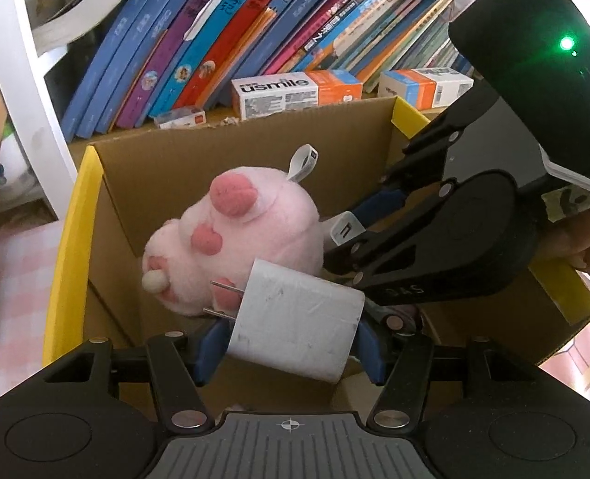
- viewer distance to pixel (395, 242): 5.9 in
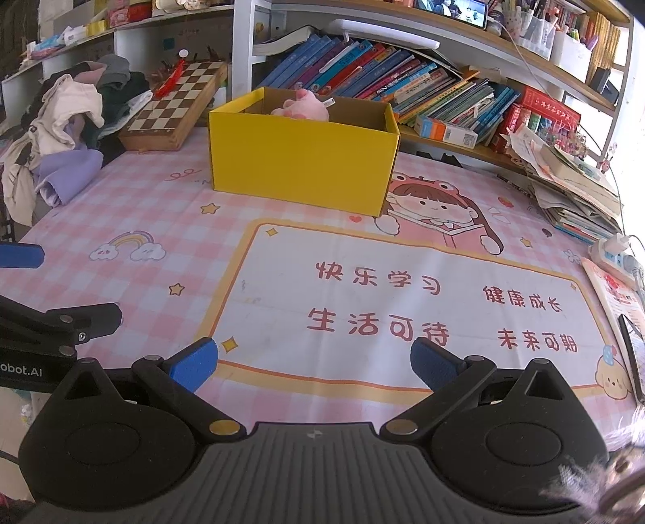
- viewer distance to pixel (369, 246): 13.6 in
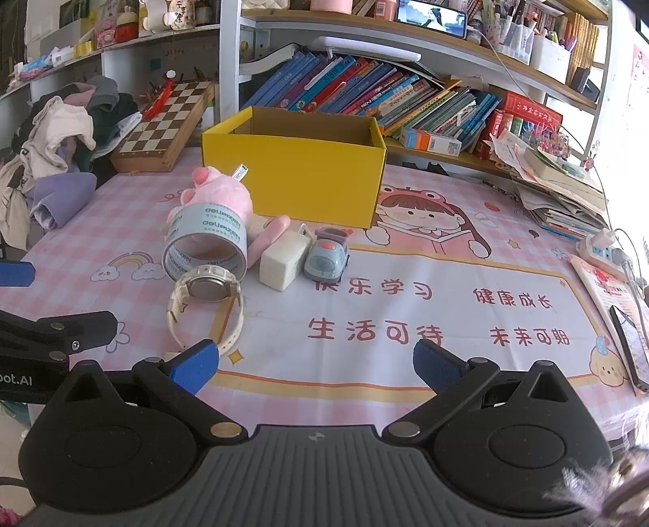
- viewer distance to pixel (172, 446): 1.9 in
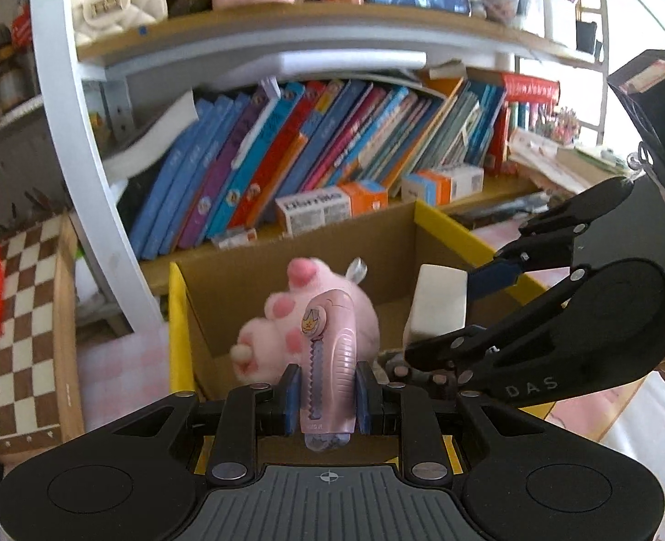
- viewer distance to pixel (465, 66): 21.3 in
